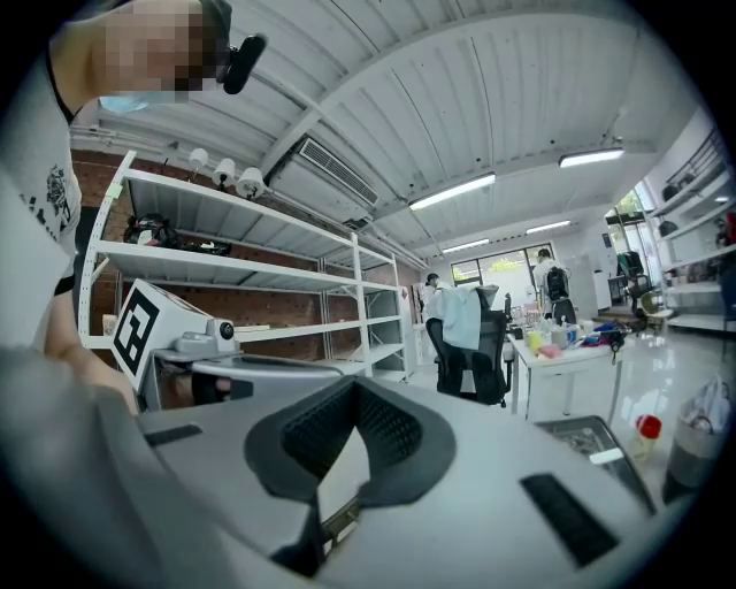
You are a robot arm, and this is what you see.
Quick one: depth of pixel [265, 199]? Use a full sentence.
Along the camera's viewing axis, pixel [265, 199] is 5.8 ft out.
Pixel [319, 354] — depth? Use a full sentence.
The range from the camera to pixel [319, 354] is 6.7 ft.
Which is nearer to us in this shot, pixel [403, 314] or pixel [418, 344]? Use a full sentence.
Of pixel [418, 344] and pixel [403, 314], the one nearer the lens is pixel [403, 314].
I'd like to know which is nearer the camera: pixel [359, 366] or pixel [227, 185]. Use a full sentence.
Of pixel [359, 366] and pixel [227, 185], the one in front from the camera's view is pixel [227, 185].
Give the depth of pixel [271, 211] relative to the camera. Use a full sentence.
The camera is separated from pixel [271, 211] by 3.6 ft.
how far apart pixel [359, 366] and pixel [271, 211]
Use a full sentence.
The segment joining pixel [359, 366] and pixel [271, 211] has a length of 5.0 ft.
